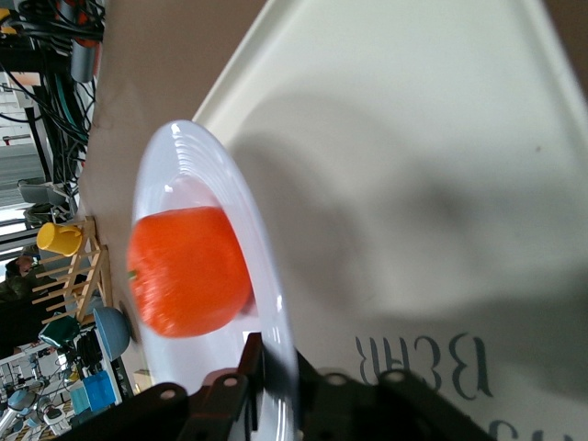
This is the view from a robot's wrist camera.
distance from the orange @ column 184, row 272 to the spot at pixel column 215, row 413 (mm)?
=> 84
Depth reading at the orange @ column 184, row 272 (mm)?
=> 166
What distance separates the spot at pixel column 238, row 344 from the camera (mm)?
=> 214
